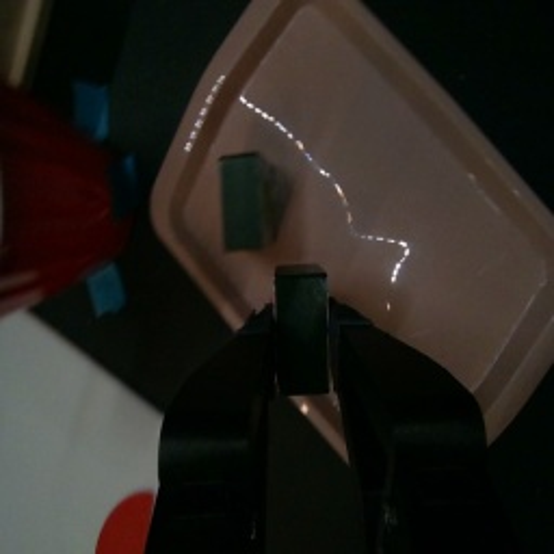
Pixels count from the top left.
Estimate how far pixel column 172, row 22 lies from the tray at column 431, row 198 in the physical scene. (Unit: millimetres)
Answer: 168
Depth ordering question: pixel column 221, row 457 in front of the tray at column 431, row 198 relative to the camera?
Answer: Yep
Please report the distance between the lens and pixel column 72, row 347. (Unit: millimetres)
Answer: 230
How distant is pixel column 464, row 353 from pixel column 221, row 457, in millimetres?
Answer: 167
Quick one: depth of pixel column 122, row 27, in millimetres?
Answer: 203
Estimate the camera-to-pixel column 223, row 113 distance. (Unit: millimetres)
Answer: 197
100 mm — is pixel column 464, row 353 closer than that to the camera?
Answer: Nope
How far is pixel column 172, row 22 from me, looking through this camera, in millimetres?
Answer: 198
